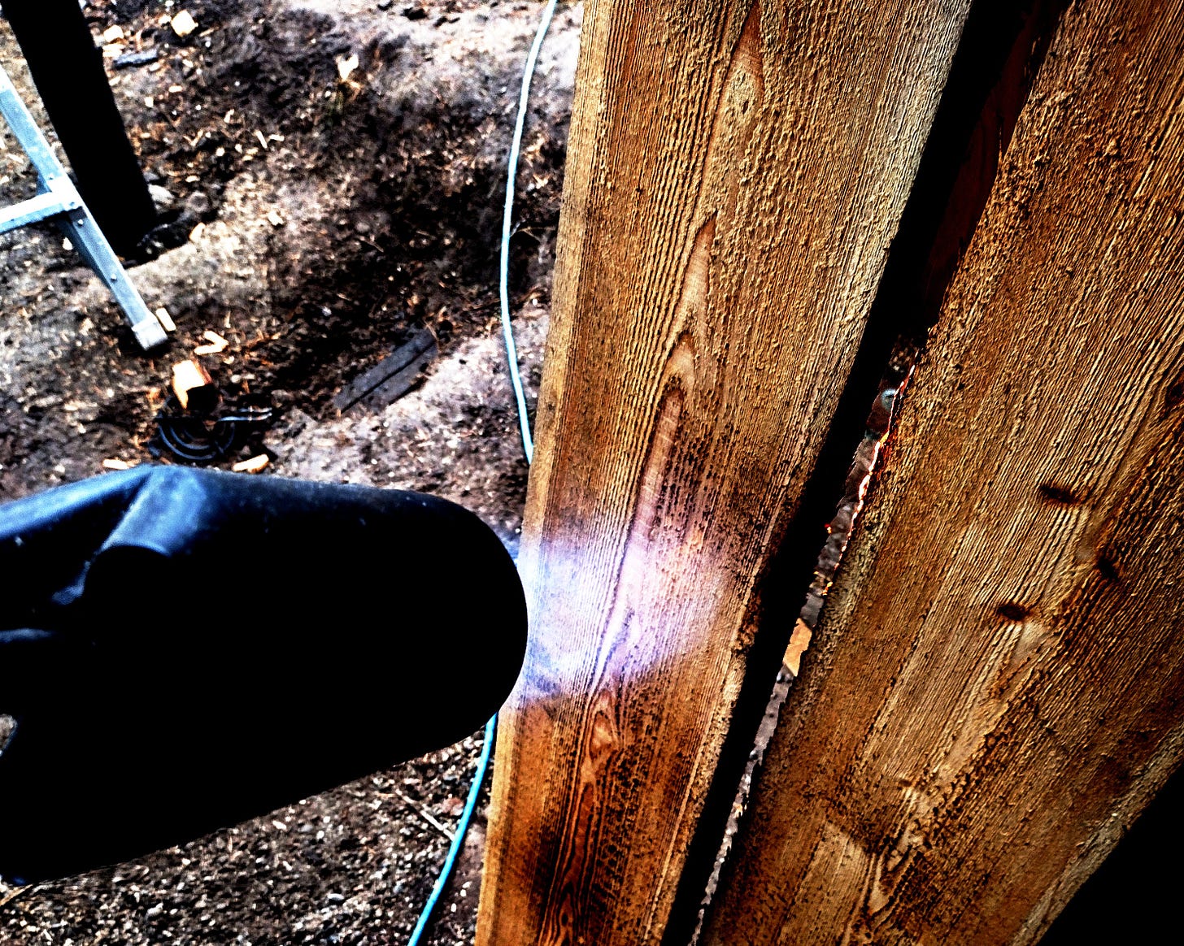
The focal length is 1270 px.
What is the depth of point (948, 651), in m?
0.99
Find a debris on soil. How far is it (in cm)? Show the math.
Location: (389, 375)
Edges: (339, 410), (435, 341)
Size in pixels = sqrt((435 - 339)**2 + (410 - 341)**2) = 118 px
Real size ~ 22.0 cm
Distance from the camera = focal length * real size / size in pixels = 1270 * 22.0 / 118 = 236.8 cm
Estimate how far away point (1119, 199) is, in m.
0.91
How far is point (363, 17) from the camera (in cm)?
271.3
